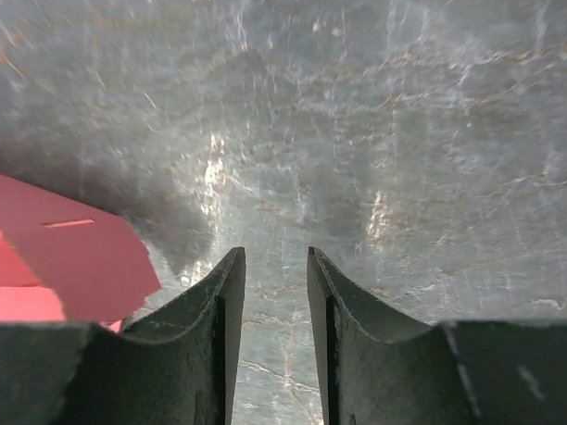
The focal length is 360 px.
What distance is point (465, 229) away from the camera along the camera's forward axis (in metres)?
0.19

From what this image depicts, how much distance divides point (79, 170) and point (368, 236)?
0.587 feet

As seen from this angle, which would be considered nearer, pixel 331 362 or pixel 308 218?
pixel 331 362

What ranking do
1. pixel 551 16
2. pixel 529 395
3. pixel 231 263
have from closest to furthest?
pixel 529 395, pixel 231 263, pixel 551 16

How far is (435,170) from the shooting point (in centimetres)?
19.0

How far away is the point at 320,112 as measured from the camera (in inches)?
7.63

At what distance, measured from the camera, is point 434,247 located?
0.20 metres

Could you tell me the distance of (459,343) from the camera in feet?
0.12

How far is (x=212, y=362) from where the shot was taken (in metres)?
0.09

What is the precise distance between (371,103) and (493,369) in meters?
0.17

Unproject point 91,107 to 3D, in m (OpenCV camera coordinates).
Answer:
(-0.115, -0.062, 0.213)

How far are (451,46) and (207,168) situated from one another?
0.14 metres

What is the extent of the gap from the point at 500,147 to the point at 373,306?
0.465ft

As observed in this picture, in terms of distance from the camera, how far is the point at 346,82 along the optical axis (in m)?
0.19

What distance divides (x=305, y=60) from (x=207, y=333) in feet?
0.51

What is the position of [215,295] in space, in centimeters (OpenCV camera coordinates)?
(-1.8, 2.2, 9.7)

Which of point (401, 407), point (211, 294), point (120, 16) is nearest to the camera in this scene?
point (401, 407)

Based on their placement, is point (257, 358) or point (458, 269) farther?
point (257, 358)

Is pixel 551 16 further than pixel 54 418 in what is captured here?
Yes

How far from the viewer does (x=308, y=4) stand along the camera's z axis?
185 millimetres

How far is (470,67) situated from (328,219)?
10.5 centimetres

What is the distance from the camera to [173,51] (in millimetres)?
200

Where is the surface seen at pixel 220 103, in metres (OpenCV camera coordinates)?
(-0.035, -0.061, 0.201)
